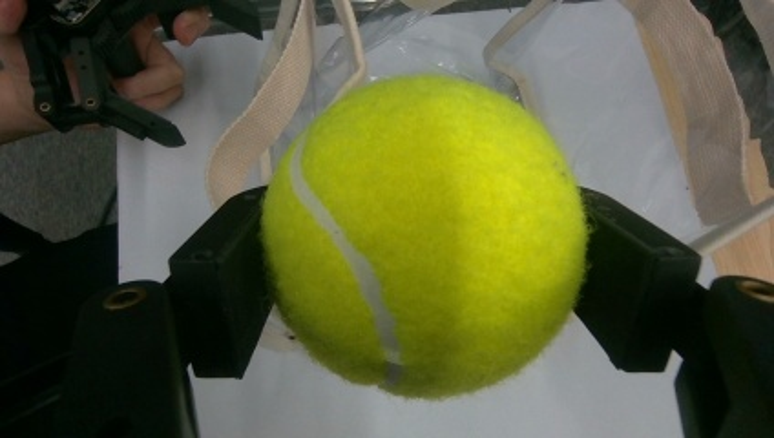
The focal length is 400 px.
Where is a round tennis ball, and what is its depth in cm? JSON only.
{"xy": [422, 225], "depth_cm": 6.8}
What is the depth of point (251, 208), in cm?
9.1
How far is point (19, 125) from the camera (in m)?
0.307
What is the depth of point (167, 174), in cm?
34.7
